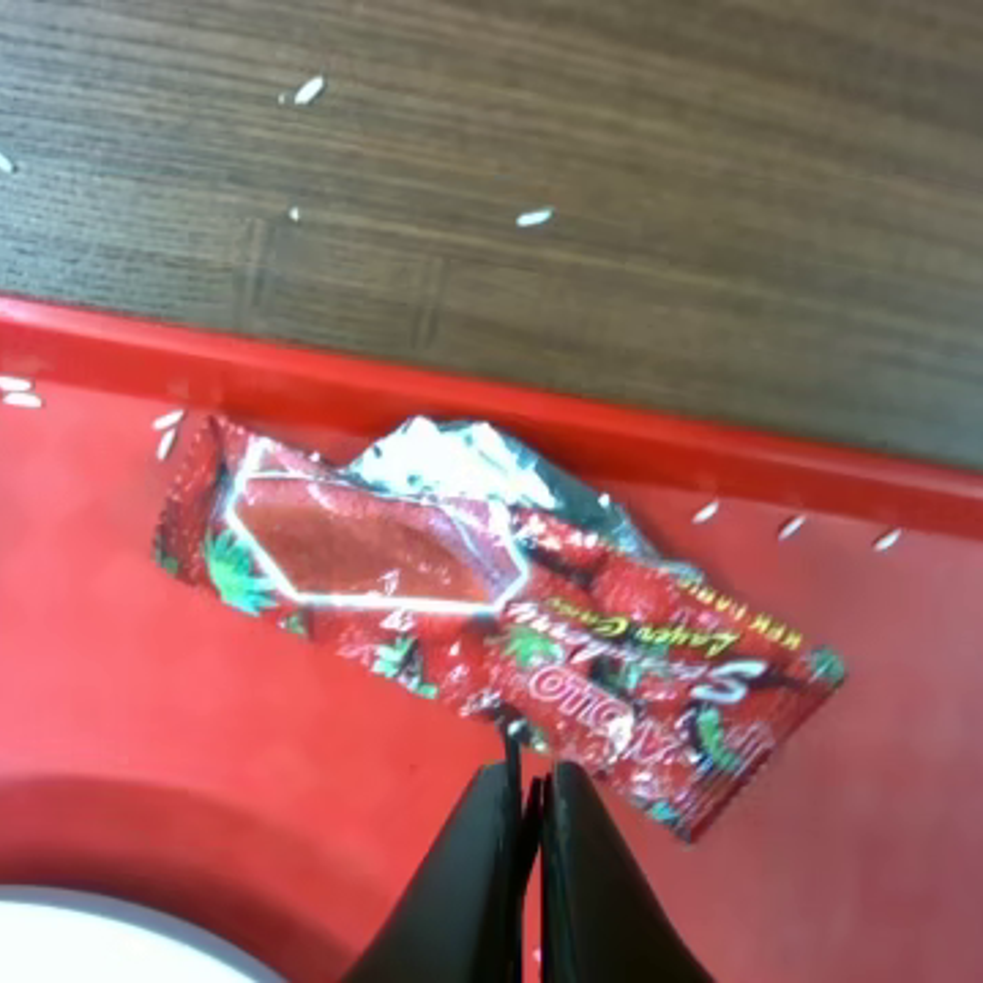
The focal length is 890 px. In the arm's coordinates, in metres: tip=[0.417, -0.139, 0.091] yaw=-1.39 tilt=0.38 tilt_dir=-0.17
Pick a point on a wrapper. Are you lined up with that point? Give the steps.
Wrapper: at (457, 569)
Going straight down, the gripper lands at: (478, 621)
Offset right in the image ≈ -0.004 m
Offset up in the image ≈ 0.011 m
Image right, in the arm's axes = (cos(yaw), sin(yaw)) = (cos(-1.39), sin(-1.39)) = (0.180, -0.984)
Image up, in the arm's axes = (-sin(yaw), cos(yaw)) = (0.984, 0.180)
Move = offset right * image right + offset up * image up = -0.004 * (0.180, -0.984) + 0.011 * (0.984, 0.180) = (0.010, 0.006) m
Target = tip + move = (0.417, -0.139) + (0.010, 0.006) = (0.427, -0.133) m
Distance to move = sqrt(0.010^2 + 0.006^2) = 0.012 m
Lined up (within 0.02 m)? 0.012 < 0.02, so yes
